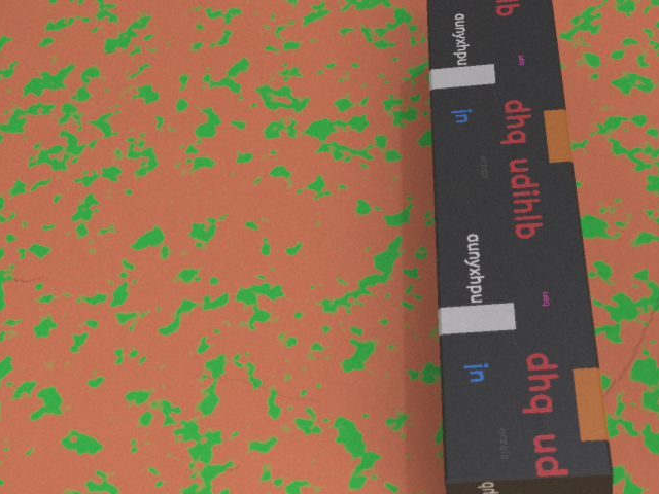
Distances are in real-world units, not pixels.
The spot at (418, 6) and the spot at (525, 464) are 221 millimeters apart.
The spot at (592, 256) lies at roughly 399 millimeters from the camera.
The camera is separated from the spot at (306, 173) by 438 millimeters.
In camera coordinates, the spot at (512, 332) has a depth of 336 millimeters.
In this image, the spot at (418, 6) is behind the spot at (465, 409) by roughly 158 millimeters.
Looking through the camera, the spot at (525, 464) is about 312 millimeters away.
